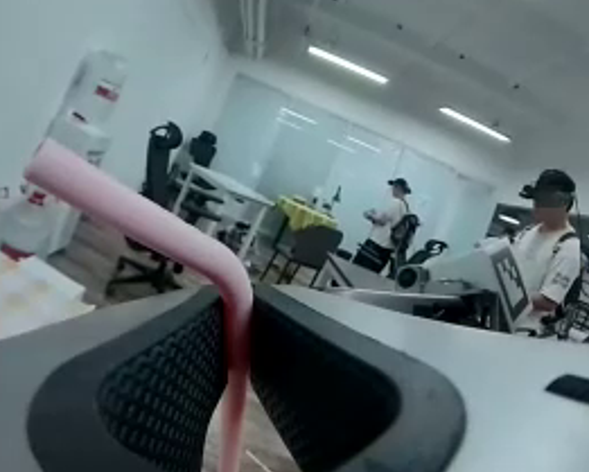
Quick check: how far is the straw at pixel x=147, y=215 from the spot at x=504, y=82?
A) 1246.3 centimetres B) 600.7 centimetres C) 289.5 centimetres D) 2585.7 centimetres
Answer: B
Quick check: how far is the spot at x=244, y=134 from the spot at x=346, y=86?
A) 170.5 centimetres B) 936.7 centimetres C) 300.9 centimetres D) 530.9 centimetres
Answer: A
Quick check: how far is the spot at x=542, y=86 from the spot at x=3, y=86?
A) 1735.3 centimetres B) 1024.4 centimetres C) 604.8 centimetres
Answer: C
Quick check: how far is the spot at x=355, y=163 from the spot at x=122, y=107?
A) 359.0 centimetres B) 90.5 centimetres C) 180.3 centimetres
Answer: A
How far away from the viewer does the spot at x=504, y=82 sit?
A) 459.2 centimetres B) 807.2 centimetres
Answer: A
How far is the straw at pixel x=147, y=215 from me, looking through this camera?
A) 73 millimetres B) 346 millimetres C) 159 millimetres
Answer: A
